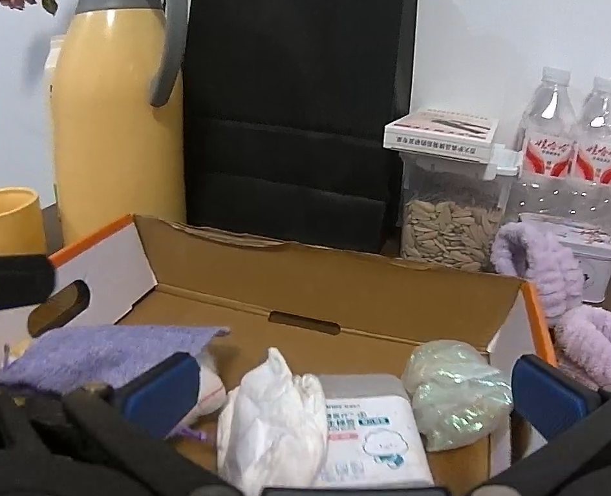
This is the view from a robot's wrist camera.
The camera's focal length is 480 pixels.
How far away does the wipes pack at x=376, y=437 sit from the point where this was shot?
Options: 113 mm | 421 mm | 218 mm
-> 218 mm
If you measured straight from the point at x=138, y=82 to the white crumpled cloth at x=279, y=418 with a ruler, what would you get?
Options: 326 mm | 474 mm
-> 326 mm
Report the depth value at the seed jar at x=450, y=205.
Options: 218 mm | 460 mm
-> 460 mm
Give me the range from the camera to the white crumpled cloth at x=279, y=418.
Options: 220 mm | 643 mm | 1098 mm | 377 mm
-> 220 mm
Is the point at x=375, y=317 further away from the camera than the point at x=542, y=154?
Options: Yes | No
-> No
